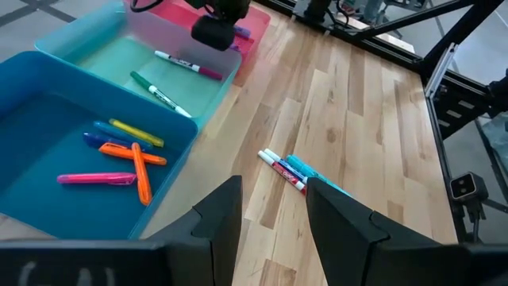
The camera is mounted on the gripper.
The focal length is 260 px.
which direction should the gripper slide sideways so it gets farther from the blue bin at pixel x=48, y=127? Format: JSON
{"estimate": "right"}
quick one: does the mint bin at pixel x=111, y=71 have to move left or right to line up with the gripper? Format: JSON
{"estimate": "right"}
